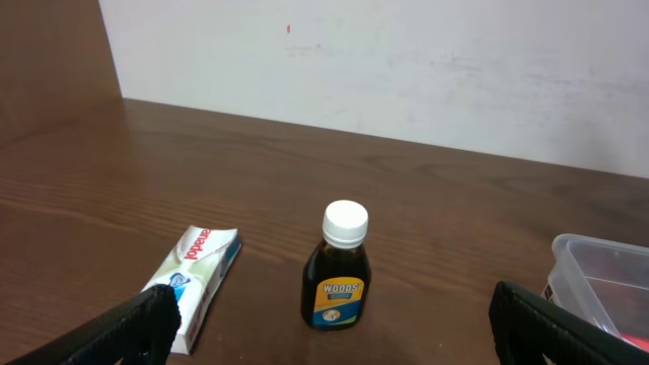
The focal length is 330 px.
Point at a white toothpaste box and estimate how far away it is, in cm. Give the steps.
Pixel: (193, 270)
Opposite edges: (159, 268), (213, 295)
Size in pixels = √((213 - 159)² + (295 - 268)²) = 60 px
Real size ≈ 5.0 cm
Distance from the camera = focal length × real size / size in pixels = 330 × 5.0 / 60 = 27.5 cm
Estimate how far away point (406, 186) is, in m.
0.47
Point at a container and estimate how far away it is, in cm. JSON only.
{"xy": [598, 279], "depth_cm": 25.0}
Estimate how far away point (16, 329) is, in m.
0.25
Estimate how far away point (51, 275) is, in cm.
29.0
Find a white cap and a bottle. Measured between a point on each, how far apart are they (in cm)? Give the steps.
White cap: at (346, 213), depth ≈ 22.1 cm
Bottle: at (337, 275), depth ≈ 23.2 cm
Gap in the image plane ≈ 4.5 cm
Depth gap = 23.2 - 22.1 = 1.1 cm
Straight-line distance = √(gap in the image plane² + depth gap²) = √(4.5² + 1.1²) = 4.6 cm
